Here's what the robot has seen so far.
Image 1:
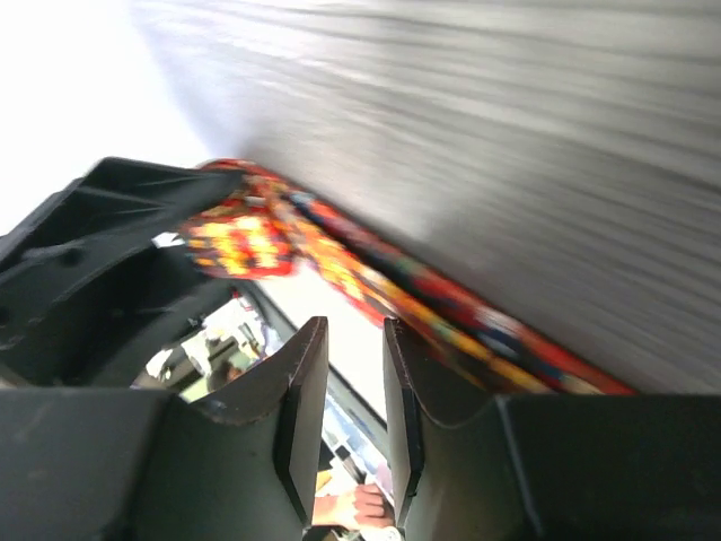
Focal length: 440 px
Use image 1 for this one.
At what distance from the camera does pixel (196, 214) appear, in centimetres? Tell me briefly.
The z-distance from the camera to pixel (196, 214) is 19.4 centimetres.
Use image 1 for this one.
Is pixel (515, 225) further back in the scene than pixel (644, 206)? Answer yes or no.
Yes
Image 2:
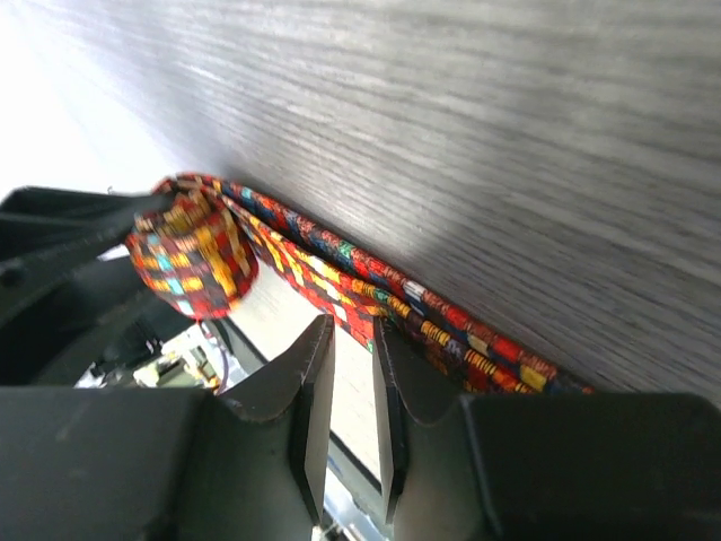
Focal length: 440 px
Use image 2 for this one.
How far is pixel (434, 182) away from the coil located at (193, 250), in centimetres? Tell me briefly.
The distance separating pixel (434, 182) and the coil located at (193, 250) is roughly 11.8 centimetres.
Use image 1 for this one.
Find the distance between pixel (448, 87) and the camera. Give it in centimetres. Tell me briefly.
Pixel (448, 87) lies at roughly 7.8 centimetres from the camera.
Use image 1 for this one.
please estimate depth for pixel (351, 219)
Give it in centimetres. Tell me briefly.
Looking through the camera, pixel (351, 219) is about 15.3 centimetres away.
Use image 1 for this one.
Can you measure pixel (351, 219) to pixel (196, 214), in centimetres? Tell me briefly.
Pixel (351, 219) and pixel (196, 214) are 8.1 centimetres apart.
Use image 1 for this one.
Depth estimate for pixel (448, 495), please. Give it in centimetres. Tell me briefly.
The z-distance from the camera to pixel (448, 495) is 5.5 centimetres.
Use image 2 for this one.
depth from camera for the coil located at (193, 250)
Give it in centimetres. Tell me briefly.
Seen from the camera, the coil located at (193, 250) lies at a depth of 17.8 centimetres.
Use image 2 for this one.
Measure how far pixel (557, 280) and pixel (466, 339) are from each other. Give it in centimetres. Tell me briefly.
Measured in 3D, the distance from pixel (557, 280) to pixel (466, 339) is 3.5 centimetres.
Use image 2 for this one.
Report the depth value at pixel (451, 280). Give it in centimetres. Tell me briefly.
Pixel (451, 280) is at a depth of 11.1 centimetres.
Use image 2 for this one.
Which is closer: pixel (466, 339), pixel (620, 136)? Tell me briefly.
Comparing pixel (466, 339) with pixel (620, 136), the nearer to the camera is pixel (620, 136).
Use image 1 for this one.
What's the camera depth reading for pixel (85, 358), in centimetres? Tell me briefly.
The range from the camera to pixel (85, 358) is 20.8 centimetres.
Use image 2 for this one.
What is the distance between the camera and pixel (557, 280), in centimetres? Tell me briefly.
The camera sees pixel (557, 280) at a depth of 8.3 centimetres.
